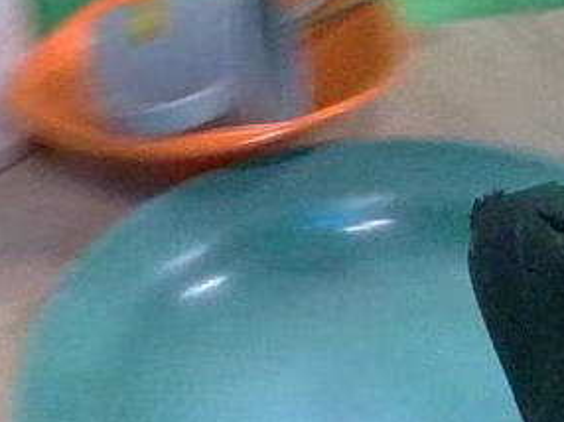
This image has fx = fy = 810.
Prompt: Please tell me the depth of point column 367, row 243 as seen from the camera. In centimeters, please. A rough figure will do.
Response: Roughly 33 centimeters

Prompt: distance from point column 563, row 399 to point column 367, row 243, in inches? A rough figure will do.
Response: Roughly 10 inches

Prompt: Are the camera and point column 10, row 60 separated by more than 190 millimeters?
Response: Yes

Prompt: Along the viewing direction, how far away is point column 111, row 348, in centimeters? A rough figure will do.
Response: Roughly 28 centimeters

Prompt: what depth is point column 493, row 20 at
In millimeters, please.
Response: Roughly 535 millimeters

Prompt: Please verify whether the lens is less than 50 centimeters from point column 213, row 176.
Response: Yes

